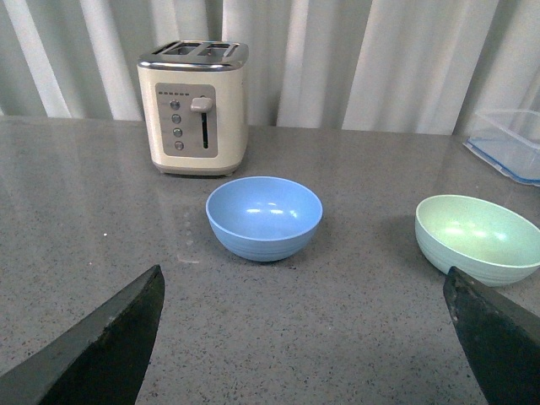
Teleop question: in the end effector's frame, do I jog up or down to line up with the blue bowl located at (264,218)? Down.
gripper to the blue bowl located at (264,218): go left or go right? Left.
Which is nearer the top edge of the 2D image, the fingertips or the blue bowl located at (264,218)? The blue bowl located at (264,218).
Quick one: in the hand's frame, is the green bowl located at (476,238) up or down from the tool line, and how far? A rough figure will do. 0.17m down.
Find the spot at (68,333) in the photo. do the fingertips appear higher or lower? Higher.
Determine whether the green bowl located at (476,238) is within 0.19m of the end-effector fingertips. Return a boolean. False
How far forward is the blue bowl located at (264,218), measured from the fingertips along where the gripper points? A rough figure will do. Approx. 0.30m.
